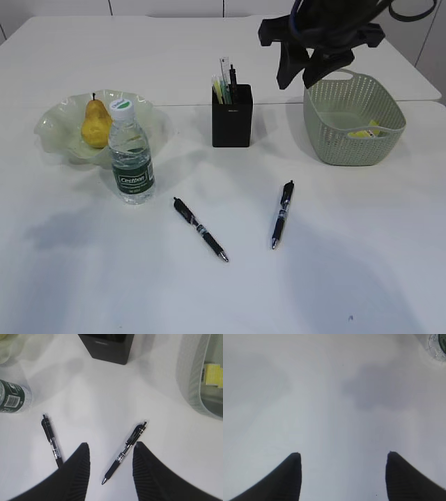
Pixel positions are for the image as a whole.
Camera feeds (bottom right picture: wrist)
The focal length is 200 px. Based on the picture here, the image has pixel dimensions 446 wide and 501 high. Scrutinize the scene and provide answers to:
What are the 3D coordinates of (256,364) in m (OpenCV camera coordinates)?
(-0.101, -0.069, 0.260)

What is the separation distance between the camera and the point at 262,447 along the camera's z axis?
26.6 centimetres

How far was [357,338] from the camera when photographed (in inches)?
10.55

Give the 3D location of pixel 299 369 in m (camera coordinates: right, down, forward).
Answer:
(-0.047, -0.063, 0.264)

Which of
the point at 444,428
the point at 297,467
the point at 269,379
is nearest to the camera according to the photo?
the point at 297,467

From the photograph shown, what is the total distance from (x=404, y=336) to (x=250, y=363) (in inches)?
8.30

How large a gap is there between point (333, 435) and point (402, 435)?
0.317 ft

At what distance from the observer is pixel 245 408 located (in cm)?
26.2

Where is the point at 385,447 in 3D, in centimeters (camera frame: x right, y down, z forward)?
(7.2, 4.2, 27.8)

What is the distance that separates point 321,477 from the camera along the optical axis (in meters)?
0.27

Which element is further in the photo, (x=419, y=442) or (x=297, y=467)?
(x=419, y=442)

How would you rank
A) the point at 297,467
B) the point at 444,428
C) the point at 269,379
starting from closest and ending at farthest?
the point at 297,467 < the point at 269,379 < the point at 444,428

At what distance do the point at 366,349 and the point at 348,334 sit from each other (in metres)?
0.03

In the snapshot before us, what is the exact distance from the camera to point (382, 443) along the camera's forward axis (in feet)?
0.91

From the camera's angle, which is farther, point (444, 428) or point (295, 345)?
point (444, 428)

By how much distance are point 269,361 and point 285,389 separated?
42 mm

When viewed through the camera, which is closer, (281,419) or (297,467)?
(297,467)

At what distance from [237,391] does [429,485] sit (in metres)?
0.25

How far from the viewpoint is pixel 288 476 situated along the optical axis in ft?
0.31

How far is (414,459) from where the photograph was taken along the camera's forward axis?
28.2cm

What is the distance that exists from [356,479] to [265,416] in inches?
5.97

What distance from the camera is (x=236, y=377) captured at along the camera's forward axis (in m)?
0.26

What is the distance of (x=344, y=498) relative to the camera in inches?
10.94
